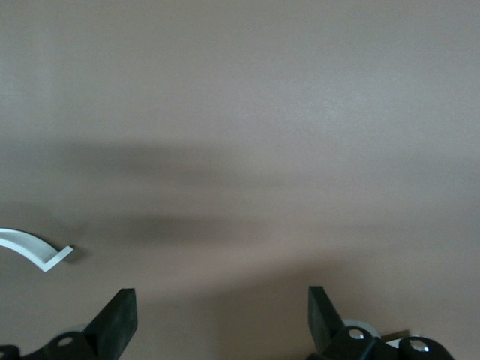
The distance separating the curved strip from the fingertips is 26.9 cm.
